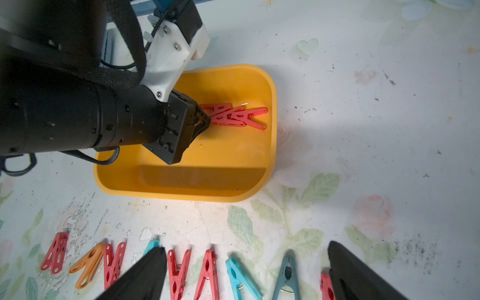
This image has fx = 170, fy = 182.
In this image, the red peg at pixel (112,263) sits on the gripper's left.
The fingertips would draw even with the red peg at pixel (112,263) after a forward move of nine centimetres.
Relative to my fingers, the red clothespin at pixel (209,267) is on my left.
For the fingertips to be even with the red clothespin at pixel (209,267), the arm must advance seven centimetres.
